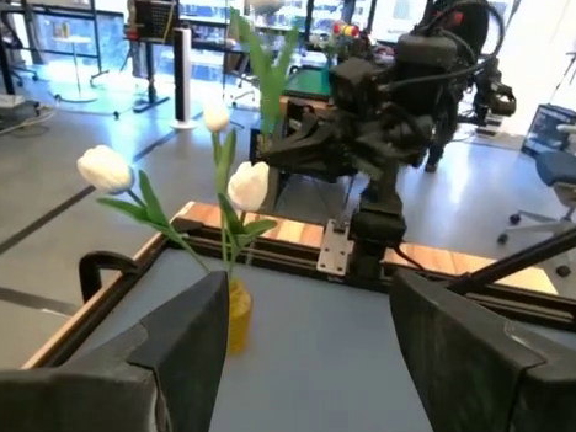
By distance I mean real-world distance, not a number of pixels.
Going straight from the point at (x=46, y=161) to the point at (x=158, y=118) covers 1.44 m.
The camera is separated from the point at (x=513, y=218) by 2.85 m.
The actual distance between the point at (x=361, y=344) and the point at (x=555, y=254) is close to 0.32 m.
The distance between the camera and the point at (x=382, y=420) comes out to 0.47 m.
By my estimate, the point at (x=448, y=102) is 0.47 m from the camera.
